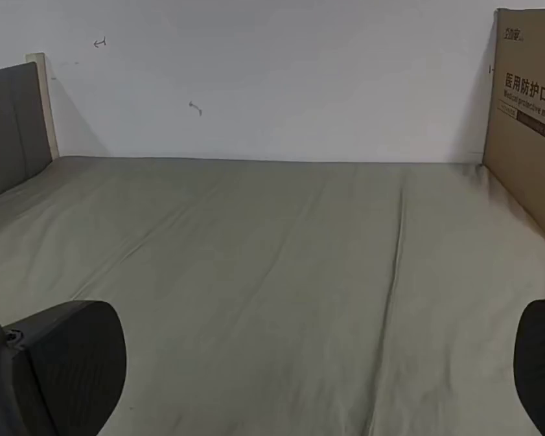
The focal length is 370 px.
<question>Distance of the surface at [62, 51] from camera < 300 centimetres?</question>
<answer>Yes.</answer>
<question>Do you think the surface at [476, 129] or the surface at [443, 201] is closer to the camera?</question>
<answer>The surface at [443, 201].</answer>
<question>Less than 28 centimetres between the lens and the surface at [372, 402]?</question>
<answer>No.</answer>
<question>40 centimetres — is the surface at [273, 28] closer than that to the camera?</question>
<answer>No.</answer>
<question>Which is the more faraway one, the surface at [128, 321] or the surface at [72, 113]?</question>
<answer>The surface at [72, 113].</answer>
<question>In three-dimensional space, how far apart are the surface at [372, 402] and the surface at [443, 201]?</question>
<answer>59.3 centimetres.</answer>
